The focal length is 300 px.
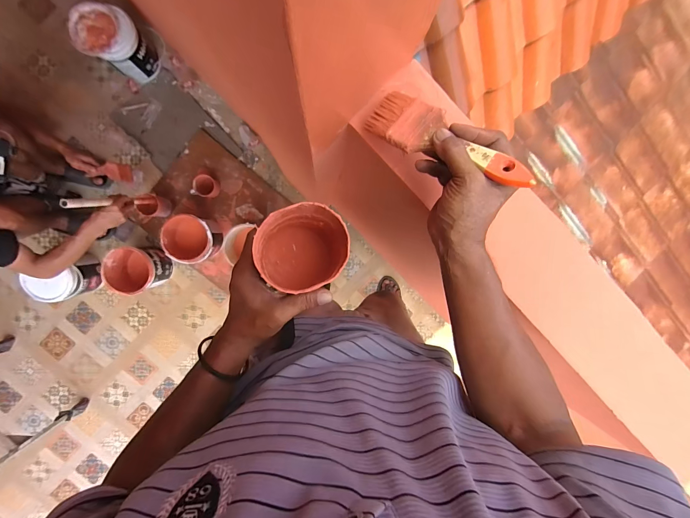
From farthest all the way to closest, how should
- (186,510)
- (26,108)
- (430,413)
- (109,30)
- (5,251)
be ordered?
1. (26,108)
2. (109,30)
3. (5,251)
4. (430,413)
5. (186,510)

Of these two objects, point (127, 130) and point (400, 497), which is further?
point (127, 130)

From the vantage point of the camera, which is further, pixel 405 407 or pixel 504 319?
pixel 504 319

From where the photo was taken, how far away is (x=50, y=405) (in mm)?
1330

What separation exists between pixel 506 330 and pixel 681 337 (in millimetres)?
2638

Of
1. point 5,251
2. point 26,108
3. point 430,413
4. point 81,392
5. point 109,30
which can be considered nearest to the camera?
point 430,413

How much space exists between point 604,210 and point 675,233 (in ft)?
1.739

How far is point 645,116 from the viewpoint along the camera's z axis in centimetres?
166.0

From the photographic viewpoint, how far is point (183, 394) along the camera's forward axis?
348 millimetres

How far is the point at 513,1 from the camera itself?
854 mm

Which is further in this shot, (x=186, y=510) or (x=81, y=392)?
(x=81, y=392)

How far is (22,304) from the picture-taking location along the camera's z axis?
1298 millimetres

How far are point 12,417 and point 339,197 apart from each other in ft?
5.530

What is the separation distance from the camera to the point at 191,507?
18.0cm

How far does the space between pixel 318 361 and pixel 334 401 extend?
77 millimetres

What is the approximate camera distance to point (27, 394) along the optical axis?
1297 mm

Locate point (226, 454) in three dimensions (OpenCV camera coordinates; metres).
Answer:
(-0.084, 0.138, 0.212)

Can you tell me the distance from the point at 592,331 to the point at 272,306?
562 mm

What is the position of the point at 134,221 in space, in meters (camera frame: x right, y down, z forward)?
(-0.874, -0.154, 1.252)

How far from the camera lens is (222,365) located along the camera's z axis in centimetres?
34.5

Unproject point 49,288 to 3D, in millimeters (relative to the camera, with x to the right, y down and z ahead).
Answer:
(-1082, 109, 1103)

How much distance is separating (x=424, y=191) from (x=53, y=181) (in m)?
1.541

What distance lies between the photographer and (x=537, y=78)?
1.085 m
